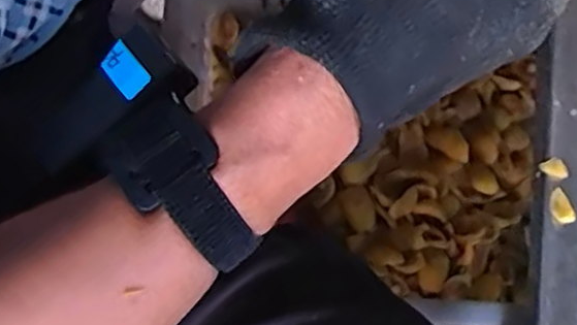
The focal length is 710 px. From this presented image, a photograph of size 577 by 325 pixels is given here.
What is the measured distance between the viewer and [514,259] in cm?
71.9

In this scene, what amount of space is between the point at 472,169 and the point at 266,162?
0.502m

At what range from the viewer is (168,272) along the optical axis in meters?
0.248

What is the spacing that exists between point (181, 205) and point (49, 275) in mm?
51

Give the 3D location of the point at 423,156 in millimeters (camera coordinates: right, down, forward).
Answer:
(131, -4, 708)

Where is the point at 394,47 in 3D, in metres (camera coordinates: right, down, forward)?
(0.036, -0.038, 0.255)

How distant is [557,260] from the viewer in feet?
0.990

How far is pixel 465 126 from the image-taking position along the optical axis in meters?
0.758

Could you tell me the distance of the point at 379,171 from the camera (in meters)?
0.687

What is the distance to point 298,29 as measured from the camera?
0.819ft

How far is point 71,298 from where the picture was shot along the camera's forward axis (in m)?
0.235

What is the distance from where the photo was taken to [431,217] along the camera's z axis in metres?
0.683

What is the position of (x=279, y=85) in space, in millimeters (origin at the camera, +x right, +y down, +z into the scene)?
(-4, -26, 254)

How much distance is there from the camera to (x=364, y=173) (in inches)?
26.99

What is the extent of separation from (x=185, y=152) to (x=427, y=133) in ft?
1.624

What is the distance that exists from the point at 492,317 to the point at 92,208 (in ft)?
1.045
